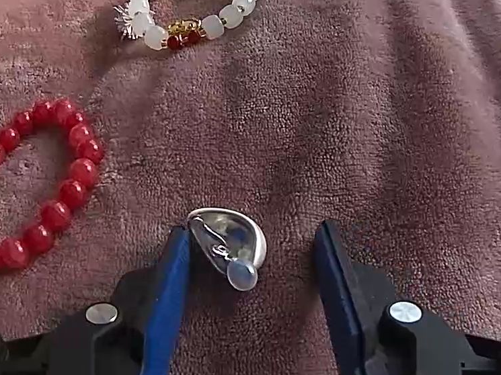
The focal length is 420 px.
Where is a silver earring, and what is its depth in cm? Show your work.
Location: (230, 238)
Opposite edges: (209, 260), (256, 223)
Size in pixels = sqrt((256 - 209)^2 + (260 - 223)^2) = 60 px
Real size ≈ 1.7 cm
Depth = focal length * real size / size in pixels = 420 * 1.7 / 60 = 11.9 cm
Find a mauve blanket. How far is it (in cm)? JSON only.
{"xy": [443, 74], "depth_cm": 15.8}
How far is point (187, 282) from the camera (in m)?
0.11
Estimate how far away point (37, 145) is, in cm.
14.7
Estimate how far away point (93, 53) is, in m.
0.18
